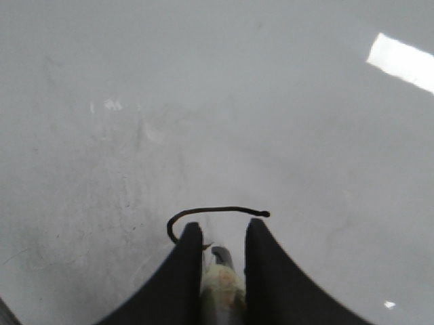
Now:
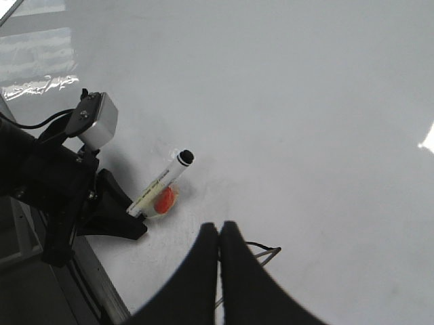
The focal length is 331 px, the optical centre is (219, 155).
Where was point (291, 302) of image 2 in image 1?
on the gripper
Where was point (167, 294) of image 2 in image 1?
on the gripper
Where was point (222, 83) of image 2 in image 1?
out of view
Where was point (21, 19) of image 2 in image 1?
out of view
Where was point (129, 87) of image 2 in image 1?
out of view
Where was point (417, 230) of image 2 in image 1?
out of view
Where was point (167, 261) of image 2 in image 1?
[93, 258]
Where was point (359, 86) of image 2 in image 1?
out of view
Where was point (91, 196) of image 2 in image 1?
moved
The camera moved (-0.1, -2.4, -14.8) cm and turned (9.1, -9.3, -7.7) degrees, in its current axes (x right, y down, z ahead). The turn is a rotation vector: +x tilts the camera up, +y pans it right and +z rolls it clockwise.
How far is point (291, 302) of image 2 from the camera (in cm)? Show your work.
Same point in image 1: it moves with the camera, so can't triangulate
Estimated depth ≈ 6.7 cm
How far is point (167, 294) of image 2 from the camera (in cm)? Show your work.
Same point in image 1: it moves with the camera, so can't triangulate
Estimated depth ≈ 7.1 cm
